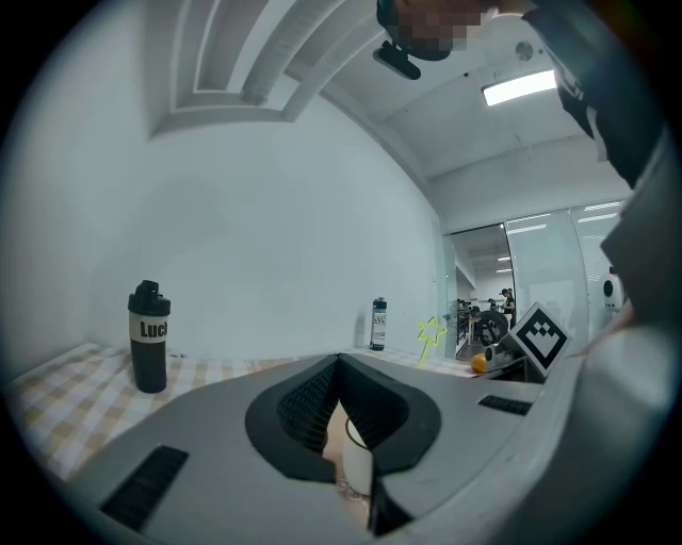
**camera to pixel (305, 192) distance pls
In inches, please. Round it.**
27 in

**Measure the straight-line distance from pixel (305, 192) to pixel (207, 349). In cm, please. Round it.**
72 cm

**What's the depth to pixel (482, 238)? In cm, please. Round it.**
335 cm

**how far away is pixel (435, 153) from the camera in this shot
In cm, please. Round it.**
215 cm

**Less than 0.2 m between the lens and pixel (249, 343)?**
no

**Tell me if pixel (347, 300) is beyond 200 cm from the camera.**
no

